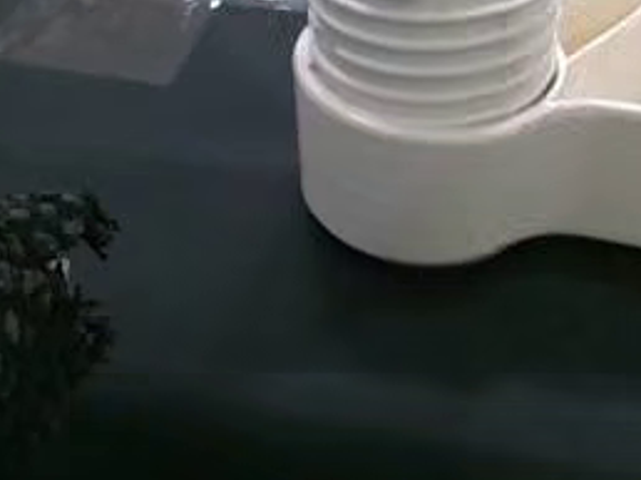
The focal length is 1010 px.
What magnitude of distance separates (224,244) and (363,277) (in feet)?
0.091

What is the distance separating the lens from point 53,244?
0.299 feet

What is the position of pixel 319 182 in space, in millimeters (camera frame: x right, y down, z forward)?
(0, -11, 194)

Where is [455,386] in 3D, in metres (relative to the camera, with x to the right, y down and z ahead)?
(0.023, 0.025, 0.172)

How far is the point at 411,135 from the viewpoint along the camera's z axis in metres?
0.175

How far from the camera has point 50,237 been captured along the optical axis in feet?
0.302

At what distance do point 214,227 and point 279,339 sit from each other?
0.032 meters

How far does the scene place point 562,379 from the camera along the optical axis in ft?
0.569

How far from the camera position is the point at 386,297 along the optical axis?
187mm

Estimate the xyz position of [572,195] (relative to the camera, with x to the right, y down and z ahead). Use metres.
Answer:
(0.047, -0.008, 0.187)

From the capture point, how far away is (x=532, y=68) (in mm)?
169

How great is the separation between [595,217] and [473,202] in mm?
26

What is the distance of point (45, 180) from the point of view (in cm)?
21.0

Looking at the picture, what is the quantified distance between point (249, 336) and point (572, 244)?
0.215ft

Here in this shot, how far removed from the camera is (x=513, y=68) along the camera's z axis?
168 mm

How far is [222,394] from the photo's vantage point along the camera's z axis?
17.1cm
